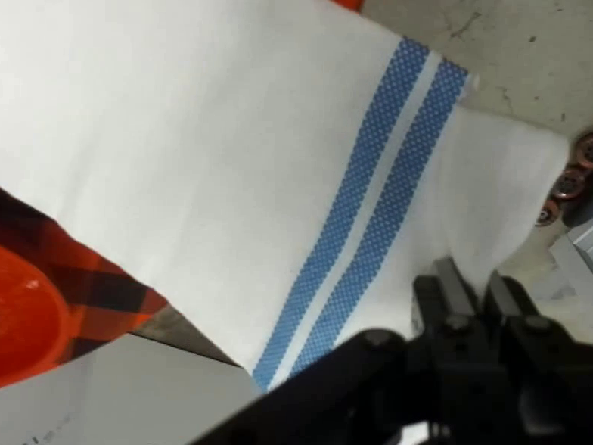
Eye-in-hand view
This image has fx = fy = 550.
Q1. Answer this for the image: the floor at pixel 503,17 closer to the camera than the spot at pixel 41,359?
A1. No

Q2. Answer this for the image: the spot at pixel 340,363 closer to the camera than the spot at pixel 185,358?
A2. Yes

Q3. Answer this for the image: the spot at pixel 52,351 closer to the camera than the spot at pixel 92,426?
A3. Yes

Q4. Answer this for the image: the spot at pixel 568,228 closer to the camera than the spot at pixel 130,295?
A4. No

